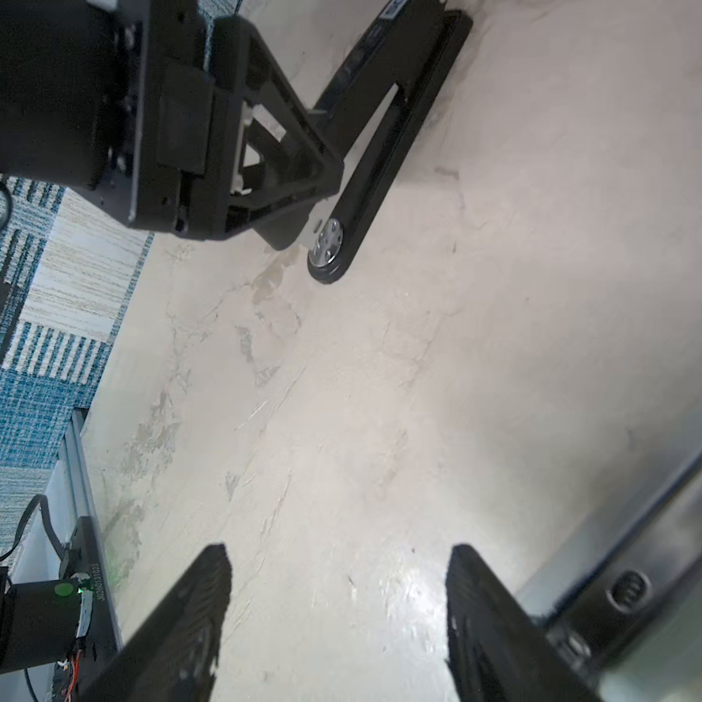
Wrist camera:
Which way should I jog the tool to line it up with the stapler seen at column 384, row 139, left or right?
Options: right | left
right
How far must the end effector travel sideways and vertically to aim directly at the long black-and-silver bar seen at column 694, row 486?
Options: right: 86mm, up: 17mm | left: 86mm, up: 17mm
right: 86mm, up: 17mm
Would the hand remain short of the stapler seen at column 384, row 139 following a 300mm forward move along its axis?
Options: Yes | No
No
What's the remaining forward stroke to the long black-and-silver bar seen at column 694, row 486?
7mm
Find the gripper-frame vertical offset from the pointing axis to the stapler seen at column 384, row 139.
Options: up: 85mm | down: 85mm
up: 85mm
